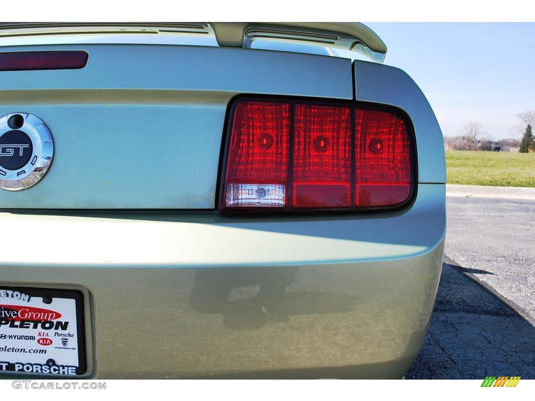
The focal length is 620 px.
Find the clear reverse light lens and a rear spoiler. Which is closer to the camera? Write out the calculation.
Clear reverse light lens: at (255, 195), depth ≈ 123.4 cm
Rear spoiler: at (303, 35), depth ≈ 138.6 cm
Depths: 123.4 < 138.6
Closer: clear reverse light lens
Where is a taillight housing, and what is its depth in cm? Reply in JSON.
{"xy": [315, 157], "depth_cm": 124.9}
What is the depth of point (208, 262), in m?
1.150
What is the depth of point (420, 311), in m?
1.240
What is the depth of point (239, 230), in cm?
118.6
